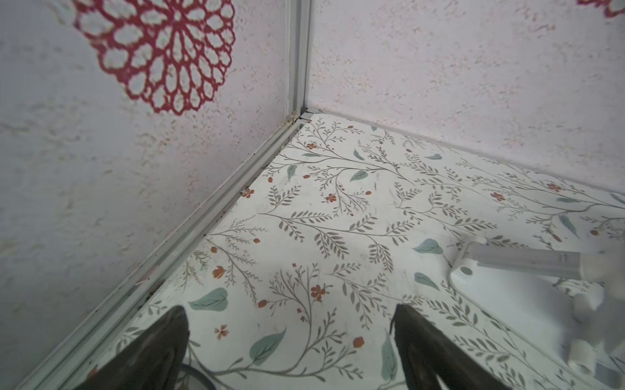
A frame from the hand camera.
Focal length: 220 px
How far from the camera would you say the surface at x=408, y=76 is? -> 367 millimeters
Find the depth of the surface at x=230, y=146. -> 344 millimeters
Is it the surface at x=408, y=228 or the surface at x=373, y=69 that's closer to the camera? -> The surface at x=408, y=228
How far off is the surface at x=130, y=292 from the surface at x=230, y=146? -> 216 millimeters
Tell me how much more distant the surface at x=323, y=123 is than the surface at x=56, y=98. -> 244 millimeters
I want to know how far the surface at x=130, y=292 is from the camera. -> 241 millimeters
